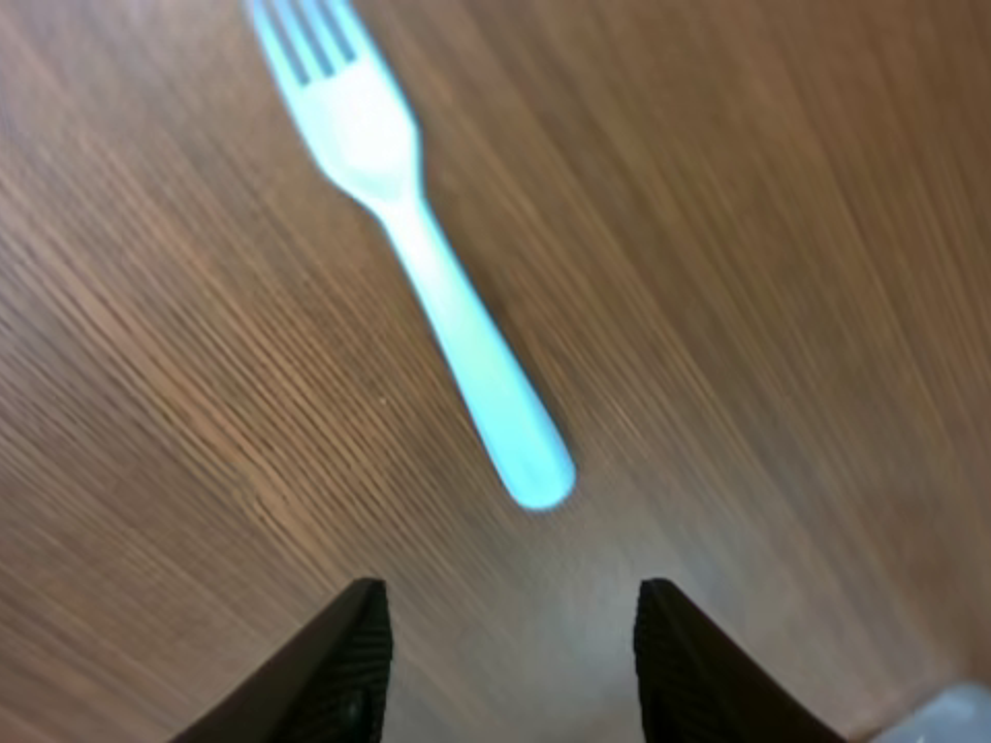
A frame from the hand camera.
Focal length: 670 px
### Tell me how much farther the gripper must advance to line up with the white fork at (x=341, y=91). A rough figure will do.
11 centimetres.

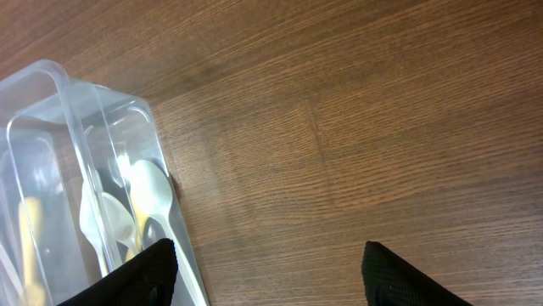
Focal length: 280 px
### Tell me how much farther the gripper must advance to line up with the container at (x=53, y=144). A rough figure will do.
23 centimetres.

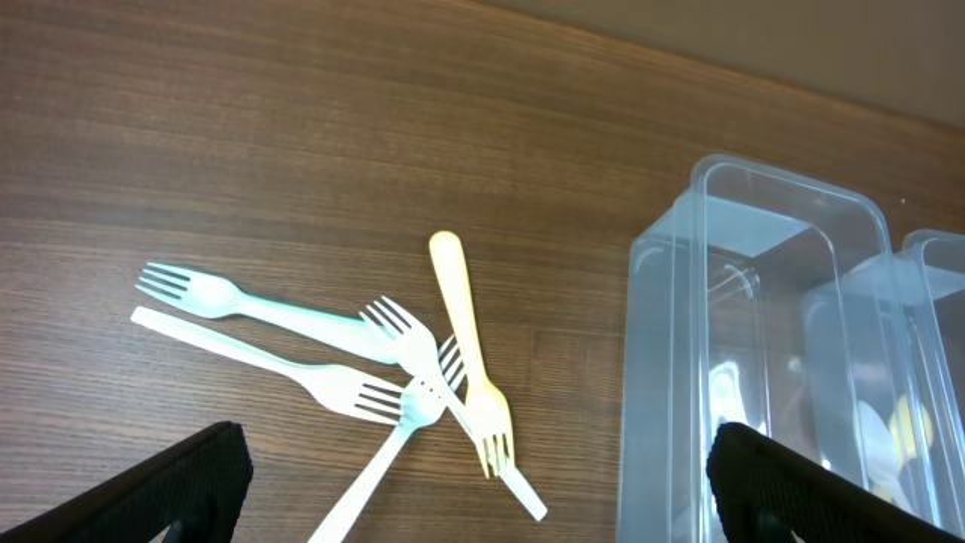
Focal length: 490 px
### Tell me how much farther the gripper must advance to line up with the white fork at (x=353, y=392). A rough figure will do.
16 centimetres.

